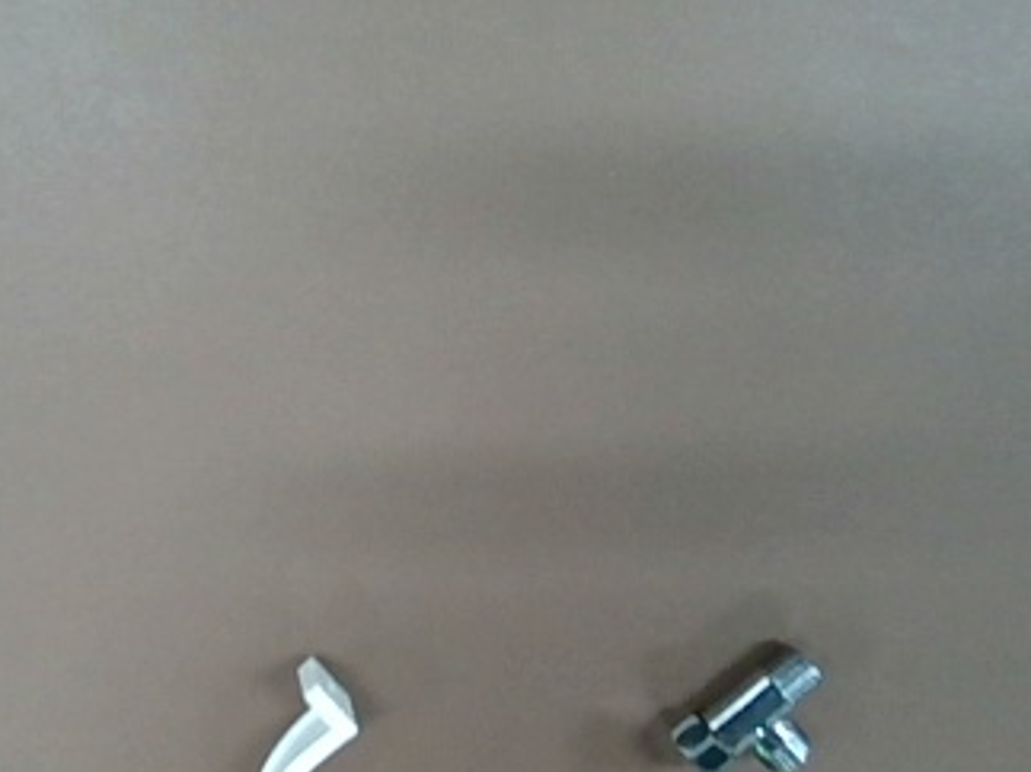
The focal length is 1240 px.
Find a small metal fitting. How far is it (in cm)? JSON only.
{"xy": [745, 716], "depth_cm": 46.1}
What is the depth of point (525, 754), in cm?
48.6
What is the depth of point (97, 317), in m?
0.425
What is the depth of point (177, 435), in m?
0.440
